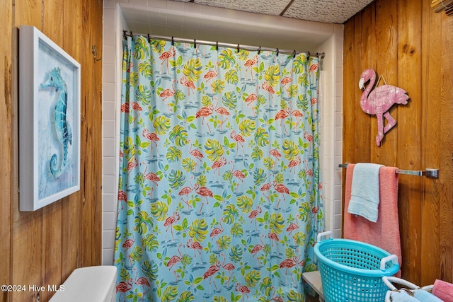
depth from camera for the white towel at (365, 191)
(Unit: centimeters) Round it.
Measured from the camera, the white towel at (365, 191) is 166 centimeters away.

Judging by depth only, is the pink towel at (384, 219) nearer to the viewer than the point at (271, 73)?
yes

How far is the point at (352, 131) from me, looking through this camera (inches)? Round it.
The z-distance from the camera to the point at (352, 131) is 76 inches.

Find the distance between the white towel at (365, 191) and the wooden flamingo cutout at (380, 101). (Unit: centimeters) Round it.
The Euclidean distance from the white towel at (365, 191) to the wooden flamingo cutout at (380, 101) measures 56 centimeters.

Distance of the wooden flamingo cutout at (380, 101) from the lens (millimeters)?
The estimated depth of the wooden flamingo cutout at (380, 101) from the camera is 1668 millimeters.

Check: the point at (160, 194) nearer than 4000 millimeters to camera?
yes

